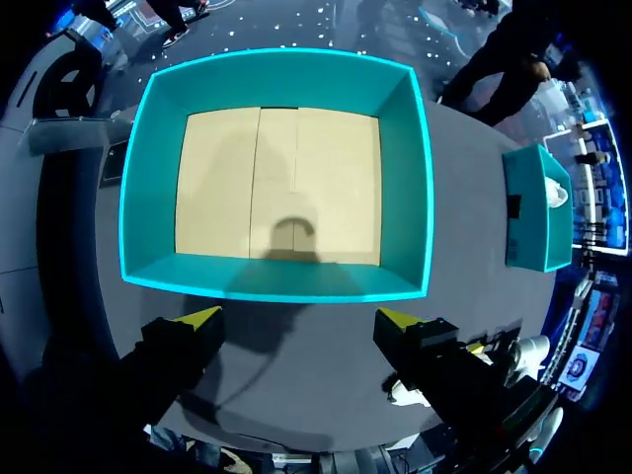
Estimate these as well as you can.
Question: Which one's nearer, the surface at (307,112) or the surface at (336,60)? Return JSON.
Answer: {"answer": "surface at (336,60)"}

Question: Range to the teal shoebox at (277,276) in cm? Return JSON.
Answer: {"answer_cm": 24.9}

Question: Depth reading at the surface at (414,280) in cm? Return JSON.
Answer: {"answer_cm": 22.1}

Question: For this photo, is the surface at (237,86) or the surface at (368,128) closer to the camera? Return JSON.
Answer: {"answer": "surface at (237,86)"}

